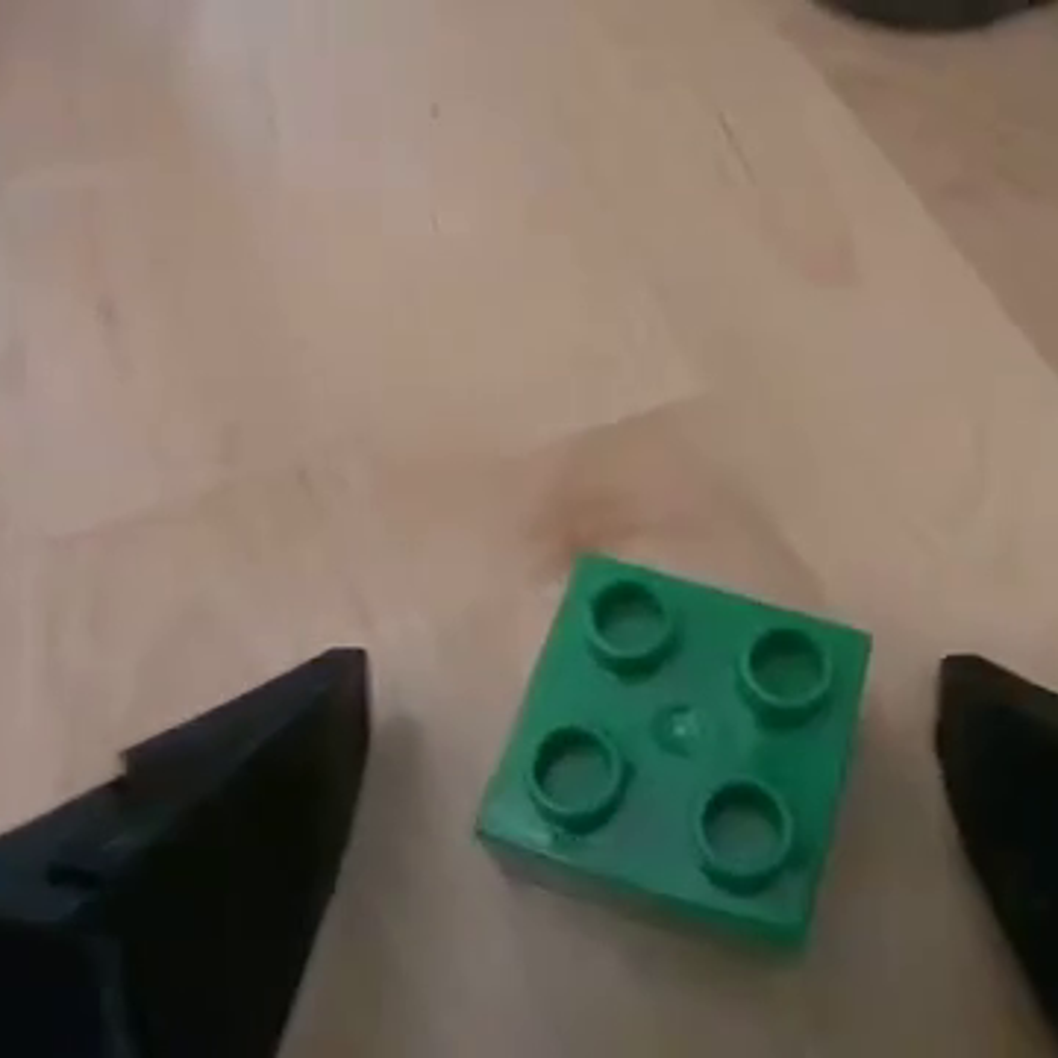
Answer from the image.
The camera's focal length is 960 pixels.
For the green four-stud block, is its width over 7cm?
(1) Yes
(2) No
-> 2
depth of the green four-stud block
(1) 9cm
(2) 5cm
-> 1
